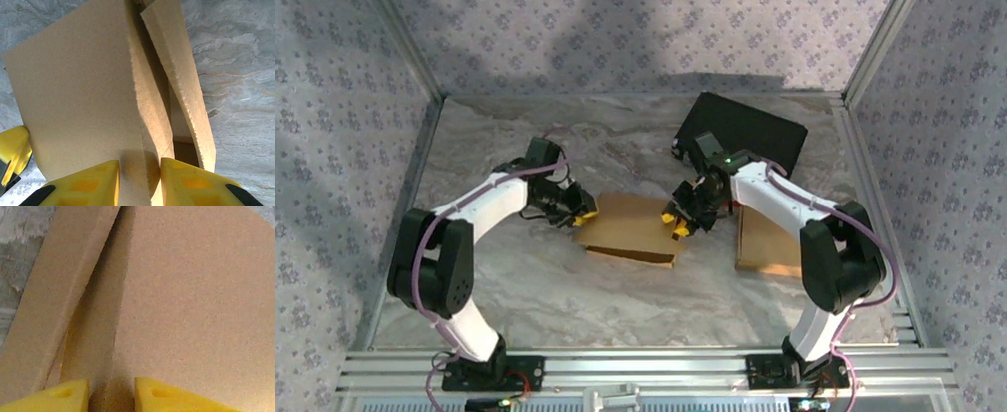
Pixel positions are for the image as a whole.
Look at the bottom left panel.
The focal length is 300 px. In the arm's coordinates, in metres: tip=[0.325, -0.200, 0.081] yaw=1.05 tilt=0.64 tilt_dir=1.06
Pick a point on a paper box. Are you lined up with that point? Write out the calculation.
Paper box: pixel (201, 290)
Spot straight below the gripper: (110, 394)
Offset right in the image ≈ 0.051 m
Offset up in the image ≈ 0.017 m
Image right, in the arm's axes = (cos(yaw), sin(yaw)) = (cos(1.05), sin(1.05)) = (0.498, 0.867)
Image up, in the arm's axes = (-sin(yaw), cos(yaw)) = (-0.867, 0.498)
Move = offset right × image right + offset up × image up = 0.051 × (0.498, 0.867) + 0.017 × (-0.867, 0.498) = (0.011, 0.053) m
Target = tip + move = (0.325, -0.200) + (0.011, 0.053) = (0.336, -0.147) m
Distance to move = √(0.011² + 0.053²) = 0.054 m
Lined up (within 0.02 m)? 0.054 ≥ 0.02, so no
